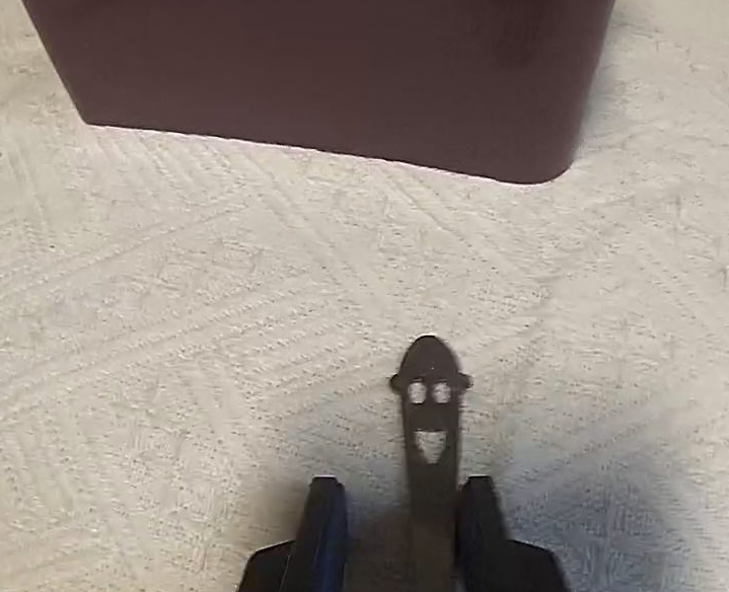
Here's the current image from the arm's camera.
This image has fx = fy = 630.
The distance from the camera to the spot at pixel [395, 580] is 11.7 centimeters.
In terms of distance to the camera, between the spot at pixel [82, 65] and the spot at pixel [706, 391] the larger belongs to the spot at pixel [82, 65].
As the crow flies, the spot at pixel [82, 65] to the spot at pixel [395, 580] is 18.2 centimeters.
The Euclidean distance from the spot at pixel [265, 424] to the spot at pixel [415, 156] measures 8.7 centimeters.
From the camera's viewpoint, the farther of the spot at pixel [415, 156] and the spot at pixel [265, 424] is the spot at pixel [415, 156].
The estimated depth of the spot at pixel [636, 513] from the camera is 11.9 centimeters.
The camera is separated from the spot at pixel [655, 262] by 15.5 centimeters.
